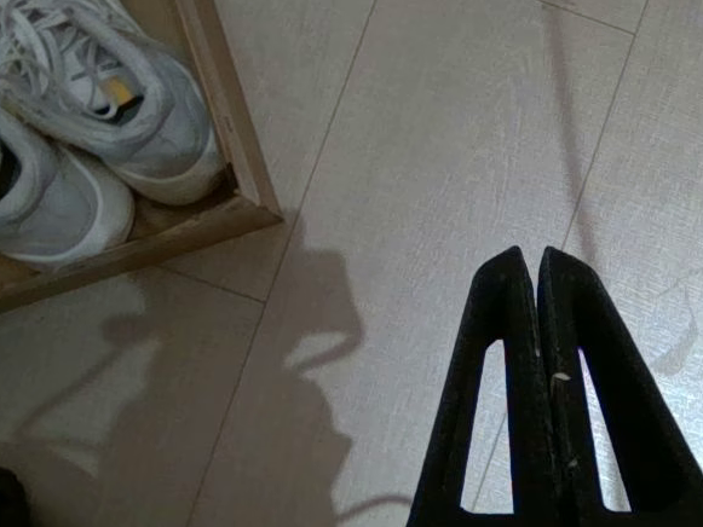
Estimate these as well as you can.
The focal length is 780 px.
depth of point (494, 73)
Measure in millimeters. 604 mm
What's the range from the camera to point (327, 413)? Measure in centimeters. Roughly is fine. 61 cm
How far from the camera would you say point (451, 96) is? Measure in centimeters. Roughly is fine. 61 cm
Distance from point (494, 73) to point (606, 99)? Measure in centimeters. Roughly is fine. 9 cm
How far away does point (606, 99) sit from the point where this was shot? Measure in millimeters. 591 mm
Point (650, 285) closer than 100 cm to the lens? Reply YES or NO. YES
